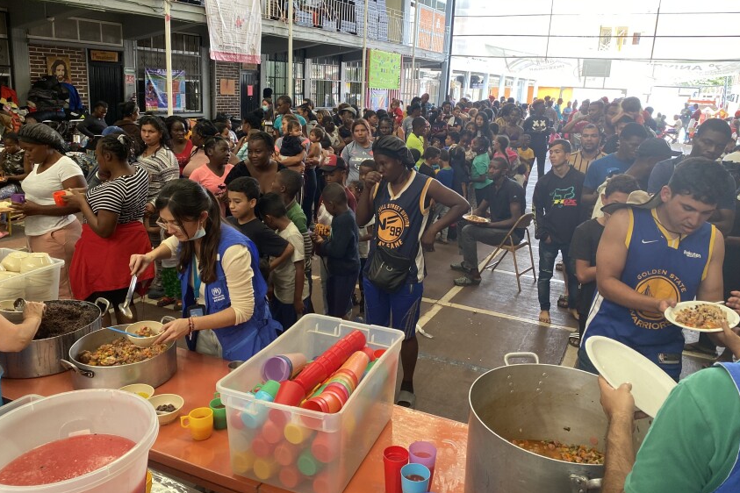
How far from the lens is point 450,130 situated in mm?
10956

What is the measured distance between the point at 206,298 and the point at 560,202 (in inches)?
160

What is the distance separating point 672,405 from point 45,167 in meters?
4.23

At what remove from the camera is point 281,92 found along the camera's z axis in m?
17.1

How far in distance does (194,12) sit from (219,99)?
12.2 ft

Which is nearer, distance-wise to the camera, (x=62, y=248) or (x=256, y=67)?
(x=62, y=248)

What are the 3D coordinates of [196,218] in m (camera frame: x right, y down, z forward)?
(-0.83, -0.13, 2.46)

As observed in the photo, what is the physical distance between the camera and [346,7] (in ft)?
59.5

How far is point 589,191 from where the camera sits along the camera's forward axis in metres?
5.35

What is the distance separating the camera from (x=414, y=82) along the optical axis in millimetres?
23538

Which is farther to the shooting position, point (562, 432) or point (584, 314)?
point (584, 314)

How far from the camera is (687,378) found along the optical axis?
1.04 meters

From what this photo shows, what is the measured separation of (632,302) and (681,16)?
2100 centimetres

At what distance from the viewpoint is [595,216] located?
455 centimetres

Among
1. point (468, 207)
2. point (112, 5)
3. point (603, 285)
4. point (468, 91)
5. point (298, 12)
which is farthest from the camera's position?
point (468, 91)

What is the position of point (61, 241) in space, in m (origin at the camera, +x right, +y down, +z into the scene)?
(-2.42, -0.04, 4.04)

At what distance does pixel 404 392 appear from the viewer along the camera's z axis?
12.7ft

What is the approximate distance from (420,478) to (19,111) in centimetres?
993

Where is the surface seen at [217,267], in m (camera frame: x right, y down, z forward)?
(-0.75, 0.10, 2.54)

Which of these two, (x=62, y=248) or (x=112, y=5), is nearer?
(x=62, y=248)

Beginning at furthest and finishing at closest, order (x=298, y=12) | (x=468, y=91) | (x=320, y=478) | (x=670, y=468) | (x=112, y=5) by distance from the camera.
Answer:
(x=468, y=91), (x=298, y=12), (x=112, y=5), (x=320, y=478), (x=670, y=468)

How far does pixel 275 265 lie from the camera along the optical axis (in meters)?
3.76

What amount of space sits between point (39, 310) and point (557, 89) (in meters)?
32.9
